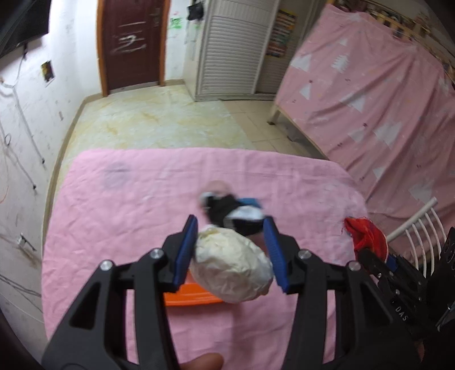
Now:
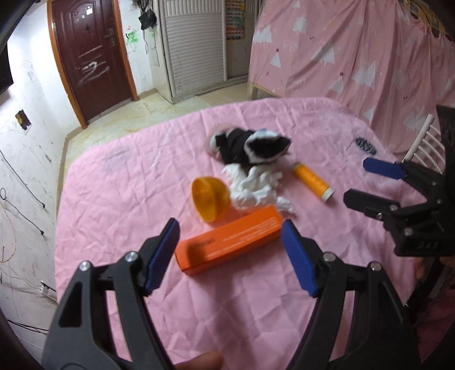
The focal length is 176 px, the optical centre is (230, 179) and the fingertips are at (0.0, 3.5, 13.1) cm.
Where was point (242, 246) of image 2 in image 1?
[193, 303]
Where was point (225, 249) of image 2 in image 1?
[182, 301]
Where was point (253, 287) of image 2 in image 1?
[199, 330]
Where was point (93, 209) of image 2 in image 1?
[86, 219]
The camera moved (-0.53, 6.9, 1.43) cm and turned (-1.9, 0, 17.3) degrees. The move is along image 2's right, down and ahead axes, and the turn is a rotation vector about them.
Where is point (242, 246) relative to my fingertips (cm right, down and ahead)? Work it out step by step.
Same point in image 1: (193, 303)
Lens distortion: too large to triangulate
Depth: about 12.5 cm
Right of the camera: about 0.9 cm
Down from the camera: about 5.0 cm
Offset = (right, down, depth) - fingertips = (0.9, 5.0, 12.5) - (0.0, 3.5, 13.1) = (0.9, 1.5, -0.6) cm
Between the fingers? maybe
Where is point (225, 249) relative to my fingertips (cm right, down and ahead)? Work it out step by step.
Same point in image 1: (182, 301)
Lens distortion: too large to triangulate
Depth: about 12.3 cm
Right of the camera: about -0.3 cm
Down from the camera: about 5.2 cm
Offset = (right, down, depth) - fingertips = (-0.3, 5.2, 12.3) - (0.0, 3.5, 13.1) = (-0.3, 1.7, -0.8) cm
Between the fingers? maybe
